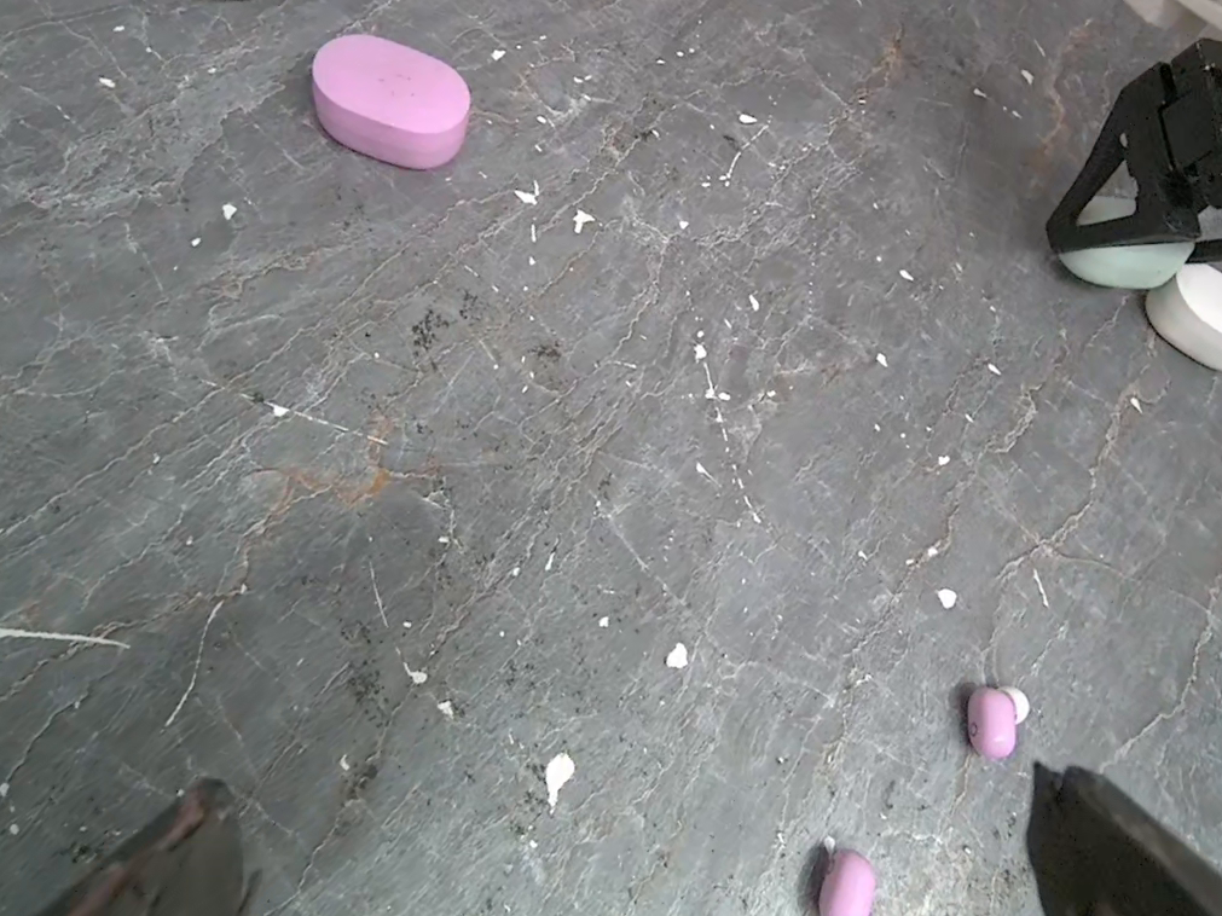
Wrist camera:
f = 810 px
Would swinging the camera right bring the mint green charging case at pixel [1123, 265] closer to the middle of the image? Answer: yes
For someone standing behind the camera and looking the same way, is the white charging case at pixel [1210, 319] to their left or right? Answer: right
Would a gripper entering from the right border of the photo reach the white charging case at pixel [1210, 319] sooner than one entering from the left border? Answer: yes
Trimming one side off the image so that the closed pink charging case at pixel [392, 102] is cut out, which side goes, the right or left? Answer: left
